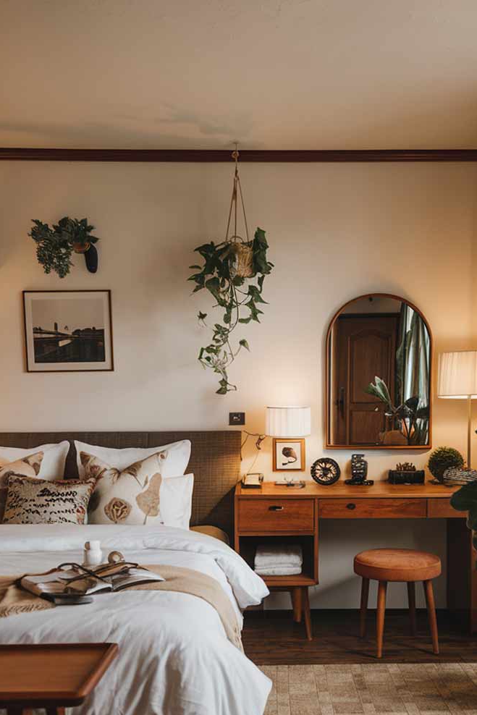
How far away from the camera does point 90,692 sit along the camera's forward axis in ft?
5.64

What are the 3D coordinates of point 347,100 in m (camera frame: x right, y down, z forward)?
(0.55, -1.27, 3.55)

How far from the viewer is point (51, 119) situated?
3854 millimetres

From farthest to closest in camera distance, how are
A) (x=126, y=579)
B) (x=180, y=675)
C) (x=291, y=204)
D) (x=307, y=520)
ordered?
(x=291, y=204), (x=307, y=520), (x=126, y=579), (x=180, y=675)

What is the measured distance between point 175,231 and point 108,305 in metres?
0.59

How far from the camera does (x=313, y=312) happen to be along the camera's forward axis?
420 centimetres

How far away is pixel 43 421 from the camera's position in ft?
13.8

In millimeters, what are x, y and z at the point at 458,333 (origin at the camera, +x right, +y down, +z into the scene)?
(1344, -145, 4179)

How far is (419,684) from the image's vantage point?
9.51ft

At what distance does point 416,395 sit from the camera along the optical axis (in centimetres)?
411

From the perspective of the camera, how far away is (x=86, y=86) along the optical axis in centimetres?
345

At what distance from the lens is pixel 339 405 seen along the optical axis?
4143mm

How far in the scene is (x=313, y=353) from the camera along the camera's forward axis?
13.7 ft

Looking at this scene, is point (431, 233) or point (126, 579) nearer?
point (126, 579)

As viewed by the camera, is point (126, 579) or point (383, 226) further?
point (383, 226)

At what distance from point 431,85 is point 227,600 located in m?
2.55

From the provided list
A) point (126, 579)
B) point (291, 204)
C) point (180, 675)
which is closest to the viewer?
point (180, 675)

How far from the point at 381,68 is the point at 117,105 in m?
1.32

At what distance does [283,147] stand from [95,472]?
7.13 feet

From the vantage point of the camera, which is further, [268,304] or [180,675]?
[268,304]

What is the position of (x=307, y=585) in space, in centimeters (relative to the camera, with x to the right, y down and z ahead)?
(37, 122, 359)

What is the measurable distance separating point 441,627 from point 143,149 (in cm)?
328

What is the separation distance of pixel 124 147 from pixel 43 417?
1.66 m
